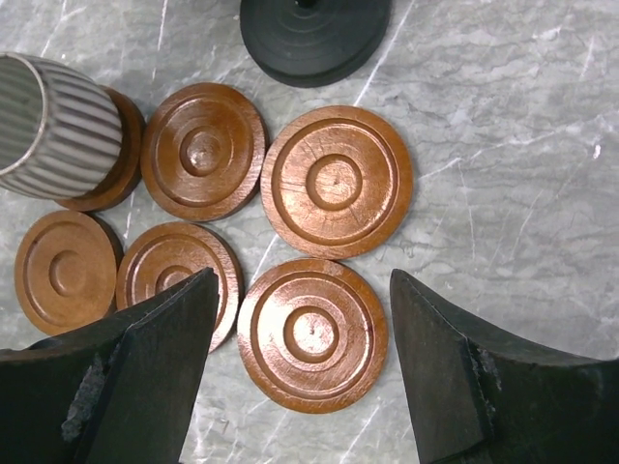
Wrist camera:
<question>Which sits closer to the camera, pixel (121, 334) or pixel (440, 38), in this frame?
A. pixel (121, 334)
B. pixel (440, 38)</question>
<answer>A</answer>
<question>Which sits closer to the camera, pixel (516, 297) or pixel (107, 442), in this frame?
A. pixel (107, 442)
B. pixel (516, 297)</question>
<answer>A</answer>
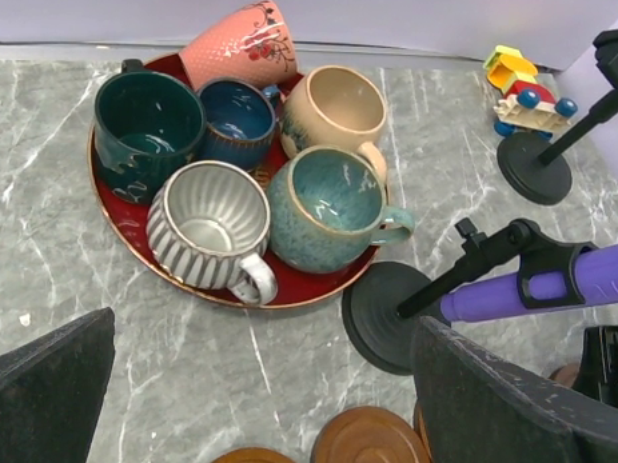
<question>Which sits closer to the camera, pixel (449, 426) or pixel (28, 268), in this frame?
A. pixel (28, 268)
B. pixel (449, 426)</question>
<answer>B</answer>
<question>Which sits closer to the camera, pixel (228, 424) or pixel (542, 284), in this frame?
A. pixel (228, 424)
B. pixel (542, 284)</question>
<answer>B</answer>
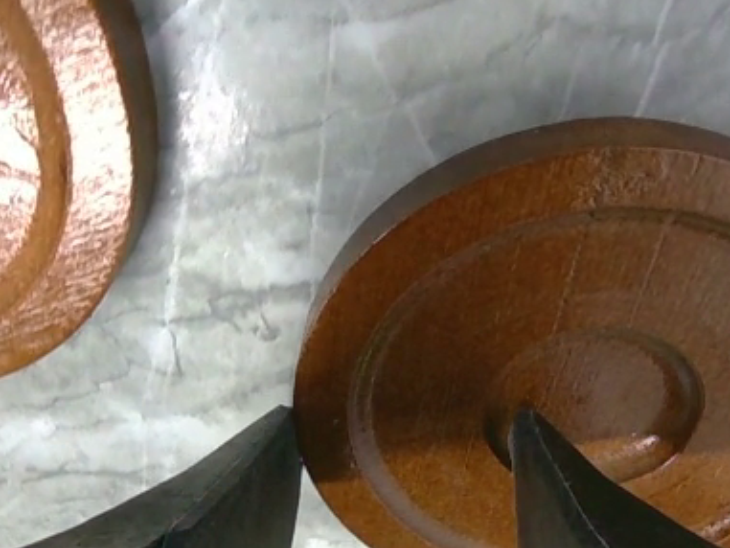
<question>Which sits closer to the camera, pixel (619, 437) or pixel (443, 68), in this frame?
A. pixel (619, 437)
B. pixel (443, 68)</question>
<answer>B</answer>
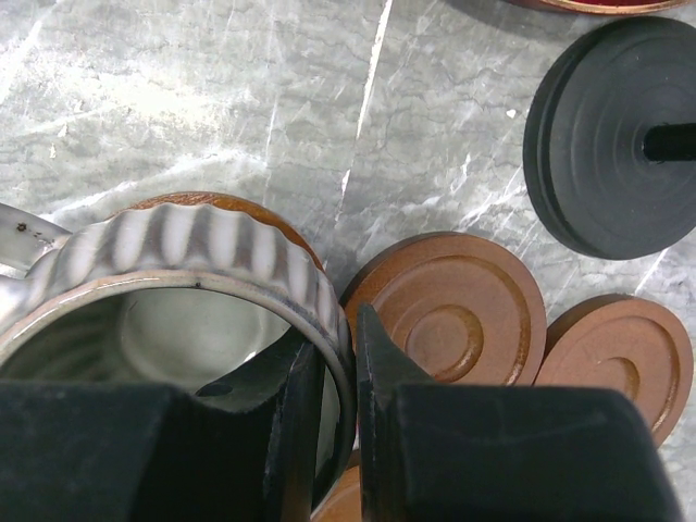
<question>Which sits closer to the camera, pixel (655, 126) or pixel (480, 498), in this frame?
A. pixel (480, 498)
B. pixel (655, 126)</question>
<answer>A</answer>
